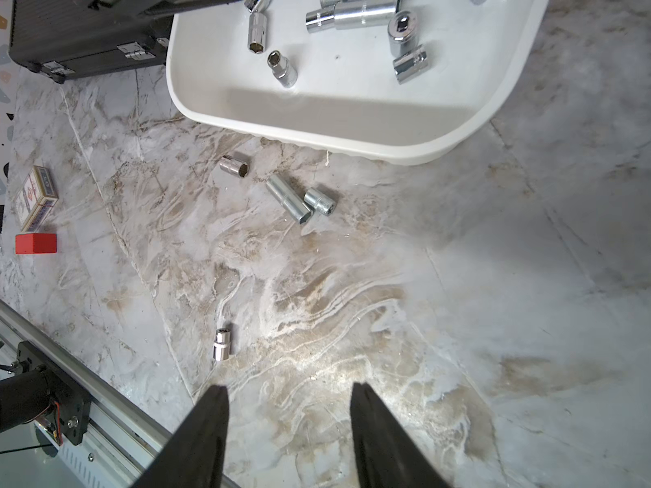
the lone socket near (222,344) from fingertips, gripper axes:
Left by 68 millimeters, down by 113 millimeters and forward by 134 millimeters.
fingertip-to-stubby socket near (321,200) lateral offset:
Right by 23 millimeters.
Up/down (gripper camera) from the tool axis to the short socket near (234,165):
Up.
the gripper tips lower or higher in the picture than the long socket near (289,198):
Lower.
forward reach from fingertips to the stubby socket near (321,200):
153 millimeters.
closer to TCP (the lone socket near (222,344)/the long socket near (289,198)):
The long socket.
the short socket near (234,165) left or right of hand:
Left.
